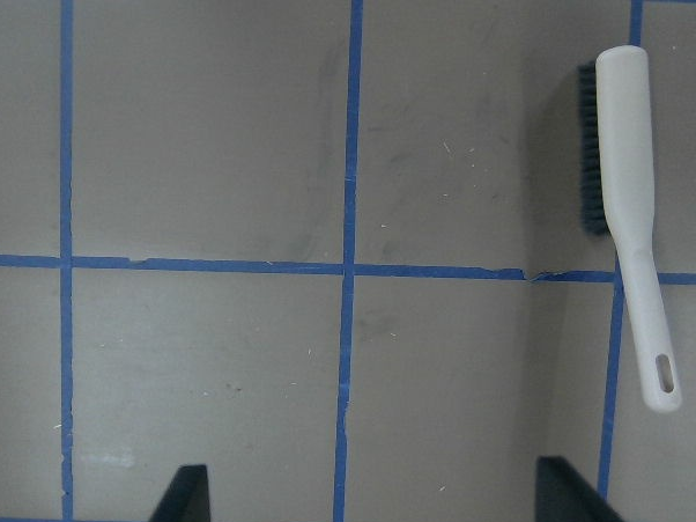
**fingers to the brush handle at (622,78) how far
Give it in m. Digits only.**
0.383

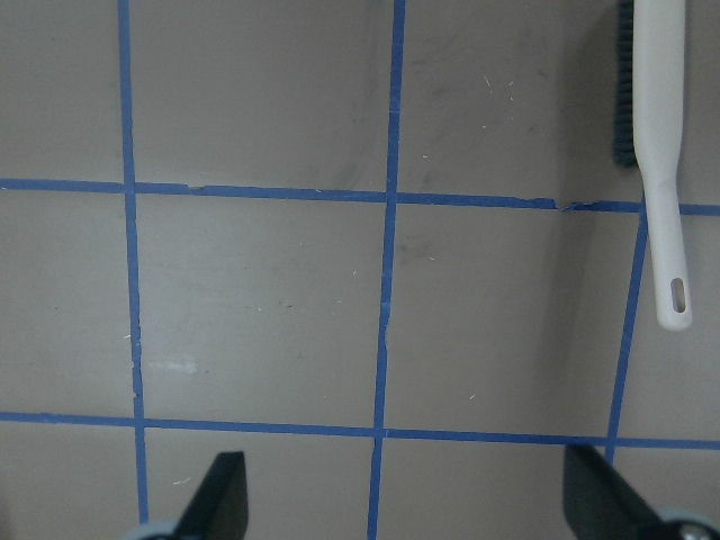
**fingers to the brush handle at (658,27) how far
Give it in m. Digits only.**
0.412

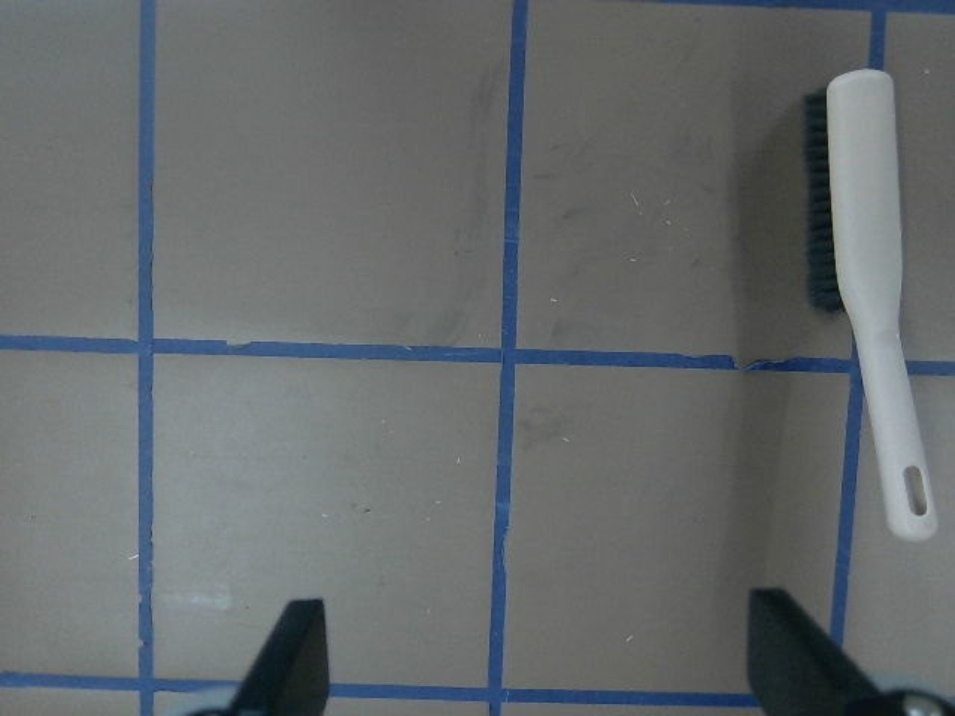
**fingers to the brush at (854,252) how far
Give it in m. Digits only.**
0.348

